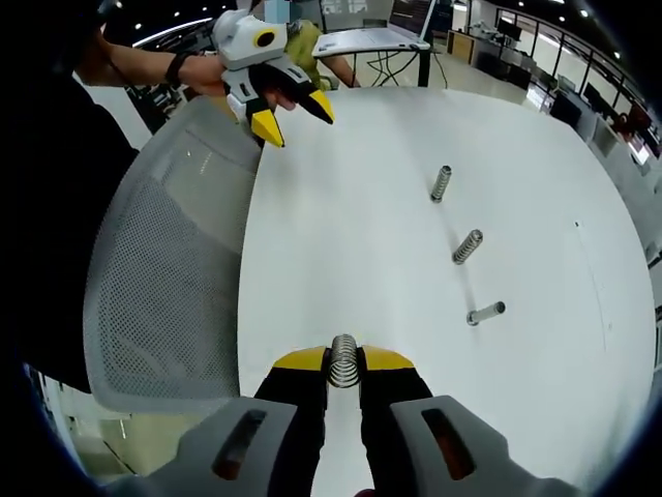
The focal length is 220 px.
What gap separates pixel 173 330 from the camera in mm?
203

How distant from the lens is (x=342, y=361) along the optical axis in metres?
0.104

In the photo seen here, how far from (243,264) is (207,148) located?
226mm

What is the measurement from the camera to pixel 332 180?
30.8 cm

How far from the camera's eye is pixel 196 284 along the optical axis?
0.264 meters

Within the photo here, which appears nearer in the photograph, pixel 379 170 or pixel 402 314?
pixel 402 314

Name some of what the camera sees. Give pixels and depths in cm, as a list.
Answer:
- small spring (343, 360): 10.5 cm

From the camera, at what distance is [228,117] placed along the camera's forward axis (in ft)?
0.991

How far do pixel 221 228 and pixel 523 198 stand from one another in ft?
1.696

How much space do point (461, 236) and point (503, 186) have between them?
14.9 cm

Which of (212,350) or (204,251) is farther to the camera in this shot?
(204,251)

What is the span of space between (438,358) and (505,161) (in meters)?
0.377

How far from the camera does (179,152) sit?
0.243 meters

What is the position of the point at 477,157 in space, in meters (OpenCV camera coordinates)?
(0.246, -0.171, 0.311)

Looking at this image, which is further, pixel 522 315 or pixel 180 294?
pixel 180 294

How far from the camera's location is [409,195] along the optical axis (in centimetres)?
28.3

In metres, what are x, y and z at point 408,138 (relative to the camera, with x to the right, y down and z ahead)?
(0.122, -0.206, 0.342)

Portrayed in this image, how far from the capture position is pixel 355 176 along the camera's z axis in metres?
0.308
